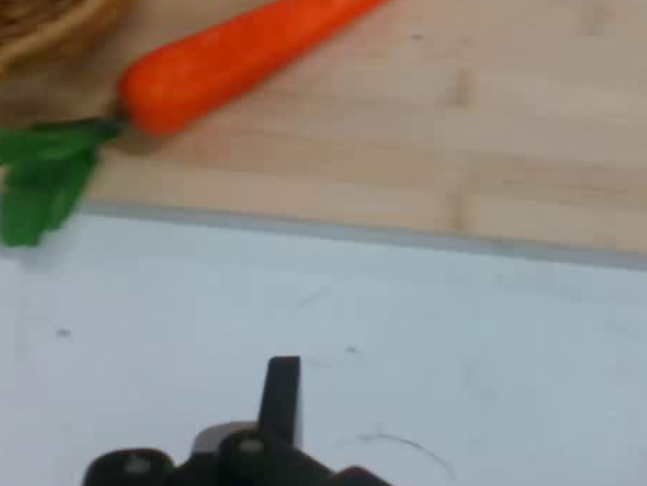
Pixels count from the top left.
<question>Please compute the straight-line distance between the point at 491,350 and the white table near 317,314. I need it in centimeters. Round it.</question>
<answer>My estimate is 9 centimeters.</answer>
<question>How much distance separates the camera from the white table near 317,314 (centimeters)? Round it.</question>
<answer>It's roughly 45 centimeters from the lens.</answer>
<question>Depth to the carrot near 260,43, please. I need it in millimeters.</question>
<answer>About 436 millimeters.</answer>
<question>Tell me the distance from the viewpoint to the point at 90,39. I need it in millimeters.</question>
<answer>About 433 millimeters from the camera.</answer>
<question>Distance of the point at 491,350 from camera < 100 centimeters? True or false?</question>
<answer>True</answer>
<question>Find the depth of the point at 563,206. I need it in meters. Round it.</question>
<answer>Its depth is about 0.44 meters.</answer>
